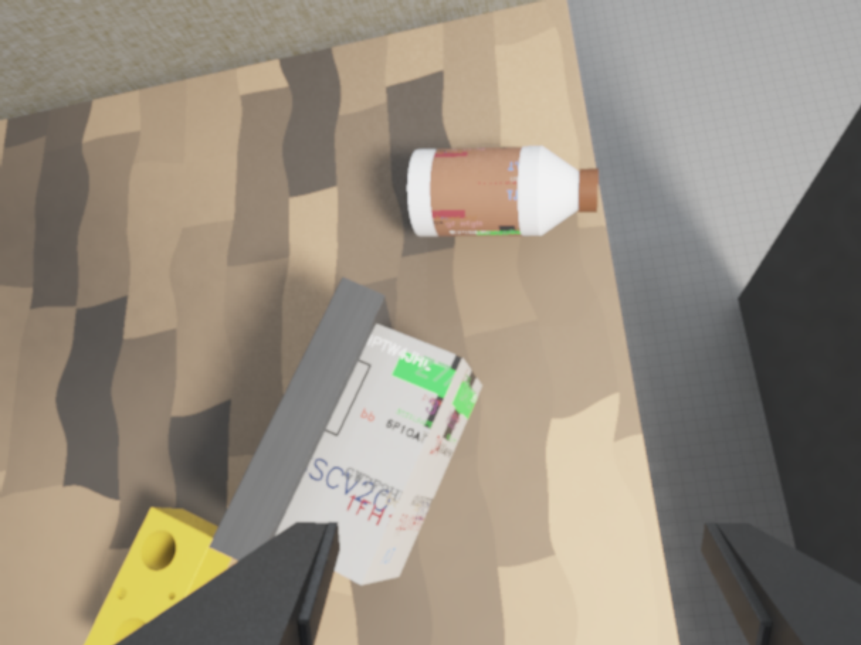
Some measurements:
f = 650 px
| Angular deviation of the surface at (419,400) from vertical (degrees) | 90° |
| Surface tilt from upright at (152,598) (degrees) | 90° |
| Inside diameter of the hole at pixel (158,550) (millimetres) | 26 millimetres |
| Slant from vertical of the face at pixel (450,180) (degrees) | 77° |
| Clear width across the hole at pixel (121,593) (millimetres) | 8 millimetres |
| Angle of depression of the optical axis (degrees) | 68° |
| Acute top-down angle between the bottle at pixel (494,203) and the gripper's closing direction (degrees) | 5° |
